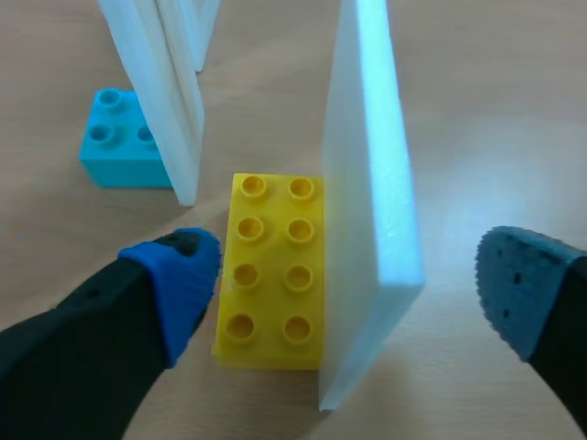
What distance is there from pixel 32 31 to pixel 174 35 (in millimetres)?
113

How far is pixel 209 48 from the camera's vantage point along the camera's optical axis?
203mm

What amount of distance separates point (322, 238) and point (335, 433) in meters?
0.06

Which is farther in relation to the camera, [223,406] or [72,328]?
[223,406]

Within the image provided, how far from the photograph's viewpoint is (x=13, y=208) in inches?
6.46

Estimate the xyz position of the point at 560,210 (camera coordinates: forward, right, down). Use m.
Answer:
(0.173, 0.107, -0.004)

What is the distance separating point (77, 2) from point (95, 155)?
10.6cm

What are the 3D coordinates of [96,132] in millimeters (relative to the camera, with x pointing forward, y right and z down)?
(159, -69, -31)

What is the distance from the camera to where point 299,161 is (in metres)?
0.18

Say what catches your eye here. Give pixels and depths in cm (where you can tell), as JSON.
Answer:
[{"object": "blue brick", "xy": [122, 152], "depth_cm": 15.4}, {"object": "yellow brick", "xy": [272, 268], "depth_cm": 13.9}, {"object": "card", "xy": [372, 152]}]

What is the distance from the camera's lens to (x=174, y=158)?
142 mm

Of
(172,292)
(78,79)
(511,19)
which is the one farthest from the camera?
(511,19)

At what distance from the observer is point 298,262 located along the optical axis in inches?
5.42

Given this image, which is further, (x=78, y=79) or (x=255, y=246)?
(x=78, y=79)

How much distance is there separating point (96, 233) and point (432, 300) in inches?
4.78

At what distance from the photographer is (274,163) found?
17.7 cm

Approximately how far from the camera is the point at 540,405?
0.14m

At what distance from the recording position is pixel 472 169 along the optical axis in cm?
17.9
